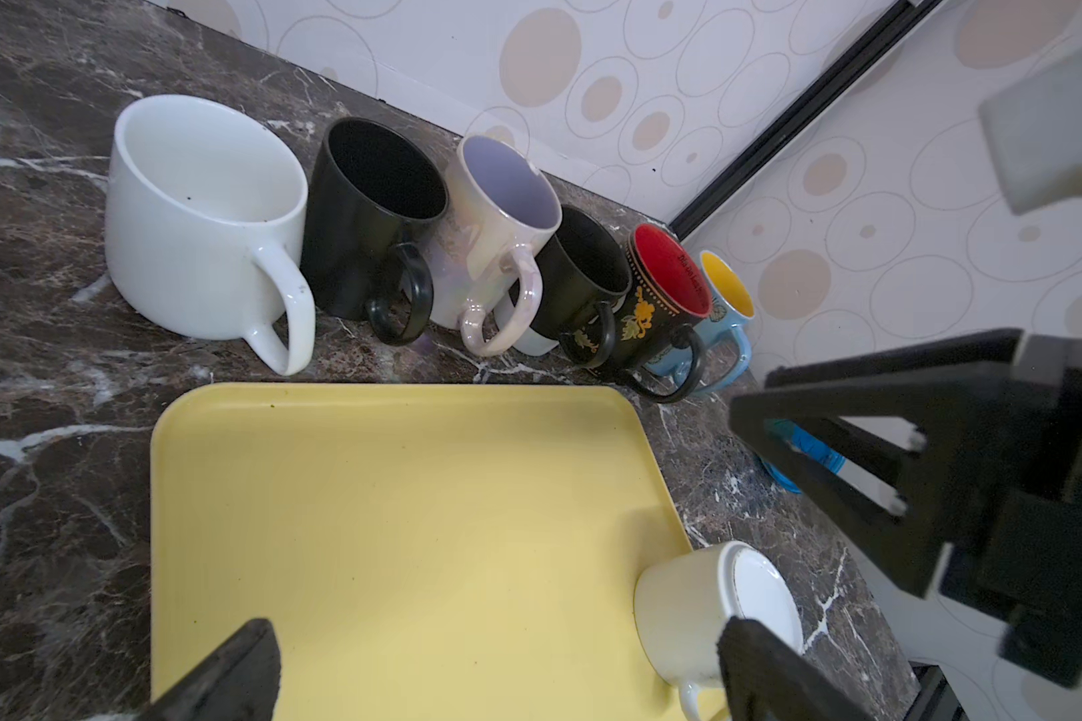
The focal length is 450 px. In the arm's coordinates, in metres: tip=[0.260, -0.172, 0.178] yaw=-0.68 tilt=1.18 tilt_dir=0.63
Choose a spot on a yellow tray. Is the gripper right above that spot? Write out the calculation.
Yellow tray: pixel (438, 529)
Where the gripper would land: (306, 709)
Error right in the picture ≈ 0.059 m
Error up in the picture ≈ 0.092 m
Picture right, in the arm's axes = (cos(yaw), sin(yaw)) = (cos(-0.68), sin(-0.68)) = (0.778, -0.629)
Picture up, in the arm's axes = (-sin(yaw), cos(yaw)) = (0.629, 0.778)
Move = error right · picture right + error up · picture up = 0.059 · (0.778, -0.629) + 0.092 · (0.629, 0.778) = (0.104, 0.034) m
Target = tip + move = (0.260, -0.172) + (0.104, 0.034) = (0.364, -0.138) m
Length of the move = √(0.104² + 0.034²) = 0.109 m
Lined up (within 0.02 m)? 0.109 ≥ 0.02, so no
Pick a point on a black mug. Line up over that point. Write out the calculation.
Black mug: pixel (354, 235)
Where the gripper would land: (306, 709)
Error right in the picture ≈ -0.042 m (as if seen from straight overhead; perspective puts the point's pixel right of the landing spot)
Error up in the picture ≈ 0.216 m
Picture right, in the arm's axes = (cos(yaw), sin(yaw)) = (cos(-0.68), sin(-0.68)) = (0.778, -0.629)
Picture up, in the arm's axes = (-sin(yaw), cos(yaw)) = (0.629, 0.778)
Move = error right · picture right + error up · picture up = -0.042 · (0.778, -0.629) + 0.216 · (0.629, 0.778) = (0.103, 0.194) m
Target = tip + move = (0.260, -0.172) + (0.103, 0.194) = (0.363, 0.022) m
Length of the move = √(0.103² + 0.194²) = 0.220 m
Lined up before moving (within 0.02 m)? 0.220 ≥ 0.02, so no
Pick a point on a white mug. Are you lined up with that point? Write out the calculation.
White mug: pixel (207, 185)
Where the gripper would land: (306, 709)
Error right in the picture ≈ -0.122 m
Error up in the picture ≈ 0.234 m
Picture right, in the arm's axes = (cos(yaw), sin(yaw)) = (cos(-0.68), sin(-0.68)) = (0.778, -0.629)
Picture up, in the arm's axes = (-sin(yaw), cos(yaw)) = (0.629, 0.778)
Move = error right · picture right + error up · picture up = -0.122 · (0.778, -0.629) + 0.234 · (0.629, 0.778) = (0.052, 0.259) m
Target = tip + move = (0.260, -0.172) + (0.052, 0.259) = (0.312, 0.087) m
Length of the move = √(0.052² + 0.259²) = 0.264 m
Lined up (within 0.02 m)? 0.264 ≥ 0.02, so no
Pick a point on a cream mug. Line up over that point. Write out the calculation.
Cream mug: pixel (501, 221)
Where the gripper would land: (306, 709)
Error right in the picture ≈ 0.037 m
Error up in the picture ≈ 0.242 m
Picture right, in the arm's axes = (cos(yaw), sin(yaw)) = (cos(-0.68), sin(-0.68)) = (0.778, -0.629)
Picture up, in the arm's axes = (-sin(yaw), cos(yaw)) = (0.629, 0.778)
Move = error right · picture right + error up · picture up = 0.037 · (0.778, -0.629) + 0.242 · (0.629, 0.778) = (0.181, 0.165) m
Target = tip + move = (0.260, -0.172) + (0.181, 0.165) = (0.441, -0.007) m
Length of the move = √(0.181² + 0.165²) = 0.245 m
Lined up before moving (within 0.02 m)? 0.245 ≥ 0.02, so no
